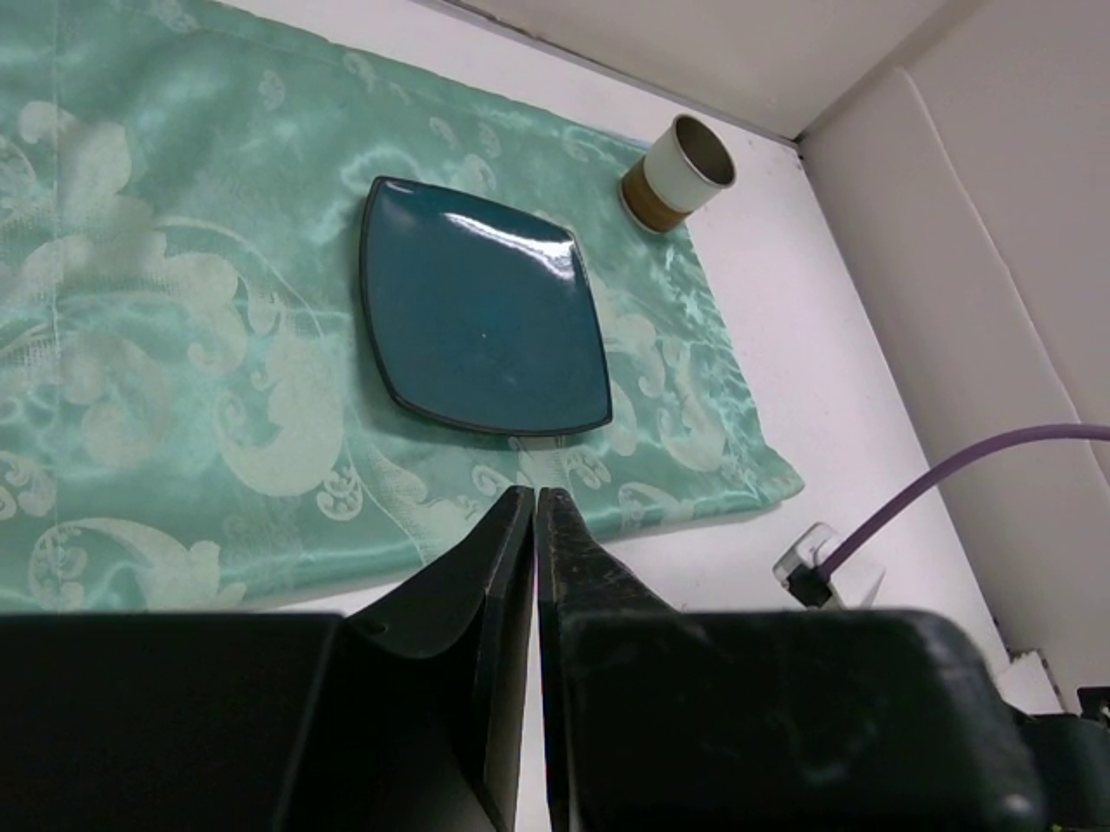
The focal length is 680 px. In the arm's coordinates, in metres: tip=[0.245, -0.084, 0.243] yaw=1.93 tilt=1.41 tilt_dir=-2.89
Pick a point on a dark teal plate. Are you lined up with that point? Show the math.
Dark teal plate: pixel (476, 290)
Spot straight below the gripper: (274, 651)
Offset right in the picture ≈ 0.085 m
Offset up in the picture ≈ 0.241 m
Picture right, in the arm's axes = (cos(yaw), sin(yaw)) = (cos(1.93), sin(1.93)) = (-0.352, 0.936)
Picture up, in the arm's axes = (-sin(yaw), cos(yaw)) = (-0.936, -0.352)
Move = offset right × picture right + offset up × picture up = 0.085 × (-0.352, 0.936) + 0.241 × (-0.936, -0.352) = (-0.255, -0.005) m
New position = tip + move = (0.245, -0.084) + (-0.255, -0.005) = (-0.010, -0.089) m
Distance to move = √((-0.255)² + (-0.005)²) = 0.255 m
Lined up (within 0.02 m)? 0.255 ≥ 0.02, so no
